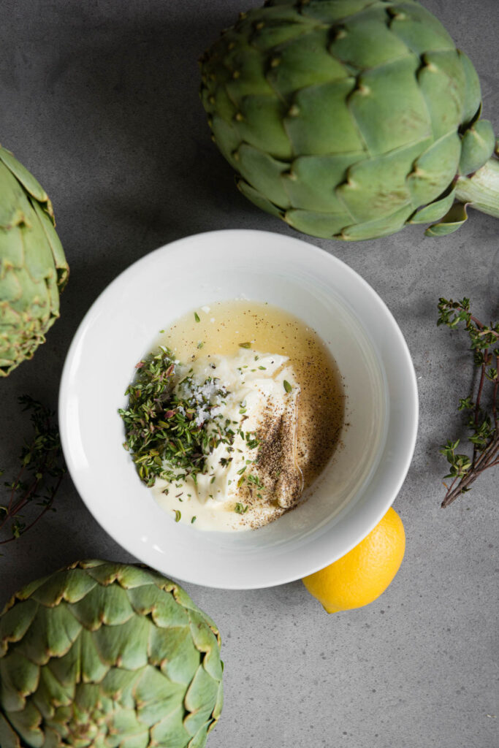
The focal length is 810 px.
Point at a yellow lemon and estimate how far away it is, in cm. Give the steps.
Location: (362, 568)
Edge pixels: (321, 603), (403, 530)
Size in pixels = √((403 − 321)² + (603 − 530)²) = 110 px
Real size ≈ 5.7 cm
Distance = focal length × real size ÷ size in pixels = 810 × 5.7 ÷ 110 = 42.0 cm
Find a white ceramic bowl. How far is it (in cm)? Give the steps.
Location: (352, 353)
Edge pixels: (77, 335), (403, 472)
Size in pixels = √((403 − 77)² + (472 − 335)²) = 354 px
Real size ≈ 18.0 cm
Distance = focal length × real size ÷ size in pixels = 810 × 18.0 ÷ 354 = 41.2 cm
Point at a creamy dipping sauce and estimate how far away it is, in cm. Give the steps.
Location: (256, 410)
Edge pixels: (243, 529), (263, 305)
Size in pixels = √((263 − 243)² + (529 − 305)²) = 225 px
Real size ≈ 12.2 cm
Distance = focal length × real size ÷ size in pixels = 810 × 12.2 ÷ 225 = 43.9 cm
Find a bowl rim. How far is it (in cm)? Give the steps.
Location: (345, 513)
Edge pixels: (73, 337), (405, 471)
Size in pixels = √((405 − 73)² + (471 − 337)²) = 358 px
Real size ≈ 17.7 cm
Distance = focal length × real size ÷ size in pixels = 810 × 17.7 ÷ 358 = 40.0 cm
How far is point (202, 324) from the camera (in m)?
0.45
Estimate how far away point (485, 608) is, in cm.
46.2
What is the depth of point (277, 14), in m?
0.35
